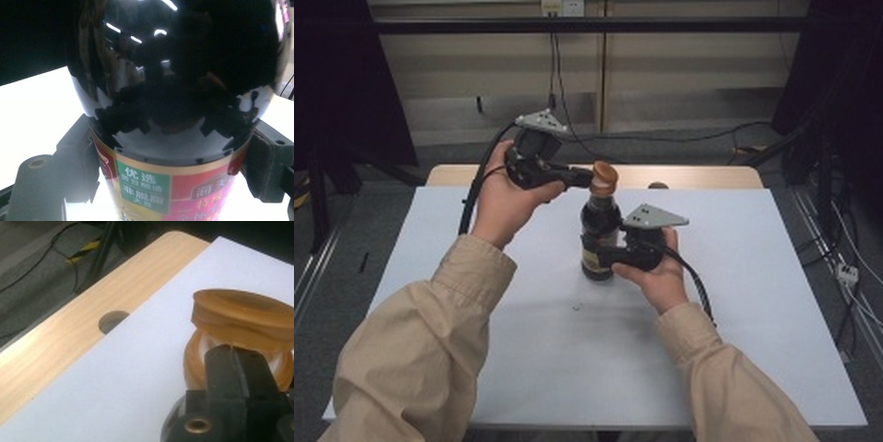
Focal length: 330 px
Query: Camera distance of the point at 102,336? A rough figure will do.
Result: 476 mm
Query: Range to the point at 11,310? A rough figure will do.
Result: 1531 mm
Query: Compare the depth of the point at 284,277 and the point at 118,253; which is closer to the camera?
Result: the point at 284,277
Query: For this image, determine the depth of the point at 159,301. A rough figure will do.
Result: 484 mm
Query: Estimate the distance between the camera and the point at 93,439. A rough figure will do.
Result: 346 mm
Query: What is the true 3D distance from the point at 93,439 to the point at 247,413? A rough figure will do.
Result: 295 mm
Query: What's the straight distance from the point at 159,301 over to the point at 118,253? A rough figure will do.
Result: 1343 mm
Query: The point at 284,277 to the point at 102,336, how far? A rough figure will do.
Result: 295 mm
